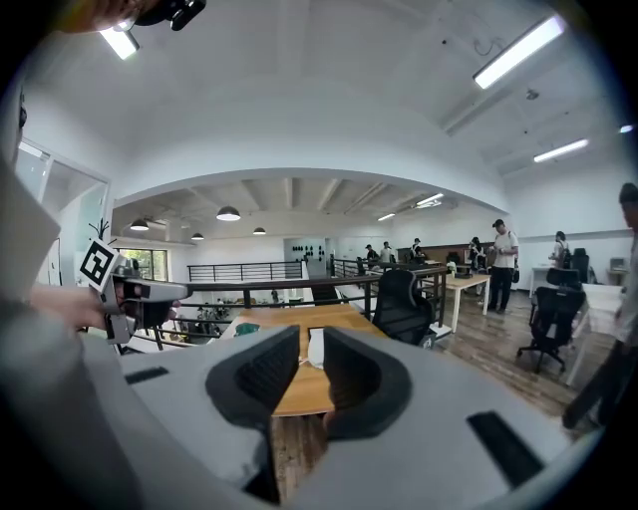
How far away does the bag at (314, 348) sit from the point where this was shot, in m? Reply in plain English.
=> Seen from the camera, the bag at (314, 348) lies at a depth of 0.696 m.
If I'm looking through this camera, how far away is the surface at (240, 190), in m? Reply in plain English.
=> The surface at (240, 190) is at a depth of 4.488 m.
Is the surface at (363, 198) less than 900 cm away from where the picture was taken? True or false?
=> True
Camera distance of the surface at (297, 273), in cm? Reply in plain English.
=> The surface at (297, 273) is at a depth of 699.5 cm.
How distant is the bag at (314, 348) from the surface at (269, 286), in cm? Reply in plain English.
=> The real-world distance between the surface at (269, 286) and the bag at (314, 348) is approximately 86.8 cm.
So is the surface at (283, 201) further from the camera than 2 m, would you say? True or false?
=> True
